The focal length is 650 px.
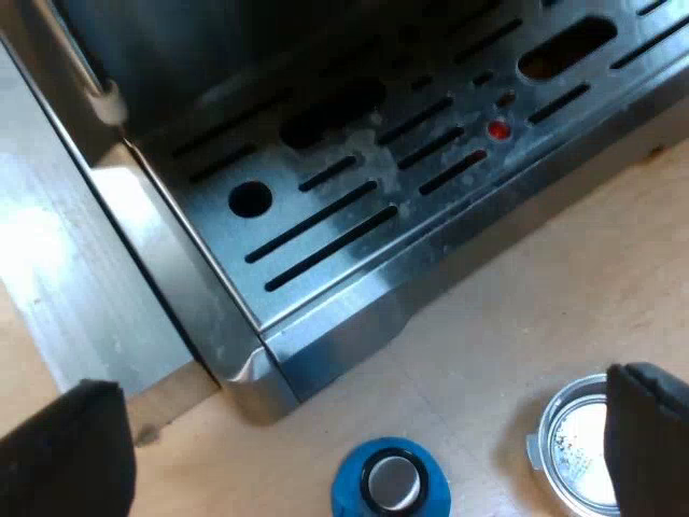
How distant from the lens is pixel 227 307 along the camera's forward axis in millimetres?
266

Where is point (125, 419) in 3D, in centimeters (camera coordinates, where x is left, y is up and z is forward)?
(4.1, -2.6, 11.7)

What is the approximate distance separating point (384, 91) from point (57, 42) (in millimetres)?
140

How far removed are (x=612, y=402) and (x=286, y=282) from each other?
16.8 cm

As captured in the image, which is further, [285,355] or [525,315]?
[525,315]

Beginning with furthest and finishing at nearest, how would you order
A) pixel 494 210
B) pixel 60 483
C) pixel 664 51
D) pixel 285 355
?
pixel 664 51
pixel 494 210
pixel 285 355
pixel 60 483

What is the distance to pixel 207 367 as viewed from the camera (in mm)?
275

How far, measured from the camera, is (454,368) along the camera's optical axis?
31.1 centimetres

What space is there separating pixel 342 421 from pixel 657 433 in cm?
21.1

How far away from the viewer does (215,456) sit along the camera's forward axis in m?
0.30

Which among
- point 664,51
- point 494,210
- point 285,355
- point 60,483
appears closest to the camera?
point 60,483

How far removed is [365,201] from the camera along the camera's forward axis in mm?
282

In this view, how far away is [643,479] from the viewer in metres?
0.11

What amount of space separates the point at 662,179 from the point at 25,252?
313 mm

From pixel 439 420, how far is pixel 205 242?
133 mm

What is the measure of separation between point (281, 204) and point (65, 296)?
9.8 centimetres

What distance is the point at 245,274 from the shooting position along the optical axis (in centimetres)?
26.9

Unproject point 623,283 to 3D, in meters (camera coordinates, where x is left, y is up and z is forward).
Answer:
(-0.134, -0.004, 0.326)

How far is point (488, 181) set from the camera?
0.937ft

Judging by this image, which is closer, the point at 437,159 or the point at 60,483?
the point at 60,483

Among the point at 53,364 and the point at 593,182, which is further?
the point at 593,182

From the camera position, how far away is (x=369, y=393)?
0.31m

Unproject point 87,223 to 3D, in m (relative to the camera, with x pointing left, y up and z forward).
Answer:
(0.116, 0.022, 0.287)
